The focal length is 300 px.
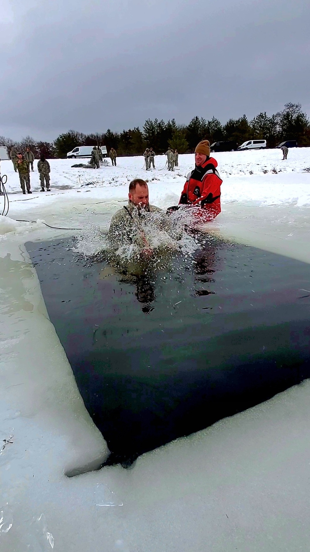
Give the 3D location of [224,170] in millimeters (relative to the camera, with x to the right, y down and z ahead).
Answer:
(5288, -8021, 22750)

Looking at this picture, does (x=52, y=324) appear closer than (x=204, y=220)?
Yes

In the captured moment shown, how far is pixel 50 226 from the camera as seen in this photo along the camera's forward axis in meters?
6.90

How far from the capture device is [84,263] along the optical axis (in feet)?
13.0

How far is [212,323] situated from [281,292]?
90 cm

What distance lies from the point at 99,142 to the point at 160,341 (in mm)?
51687

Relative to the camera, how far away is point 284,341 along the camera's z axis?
2.05 m

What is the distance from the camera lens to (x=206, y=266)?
358cm

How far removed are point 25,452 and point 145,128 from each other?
4690cm

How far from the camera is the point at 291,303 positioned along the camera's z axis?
8.32ft

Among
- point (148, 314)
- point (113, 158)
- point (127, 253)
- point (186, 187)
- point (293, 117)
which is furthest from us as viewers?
point (293, 117)

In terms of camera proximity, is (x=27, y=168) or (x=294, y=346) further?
(x=27, y=168)

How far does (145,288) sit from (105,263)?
1037 millimetres

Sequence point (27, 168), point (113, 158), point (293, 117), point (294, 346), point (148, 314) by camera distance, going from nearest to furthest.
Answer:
point (294, 346)
point (148, 314)
point (27, 168)
point (113, 158)
point (293, 117)

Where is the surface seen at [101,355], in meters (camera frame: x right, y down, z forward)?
(-0.36, 0.53, 1.98)

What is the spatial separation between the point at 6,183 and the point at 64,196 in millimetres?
7019

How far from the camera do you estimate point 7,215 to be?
890cm

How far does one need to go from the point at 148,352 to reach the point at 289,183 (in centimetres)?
1123

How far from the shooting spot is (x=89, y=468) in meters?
1.40

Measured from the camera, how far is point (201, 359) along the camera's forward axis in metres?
1.90

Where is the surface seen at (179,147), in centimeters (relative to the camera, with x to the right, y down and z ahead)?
(317, -1693, 3953)

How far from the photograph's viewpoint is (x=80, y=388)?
1790mm

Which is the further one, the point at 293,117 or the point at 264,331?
the point at 293,117
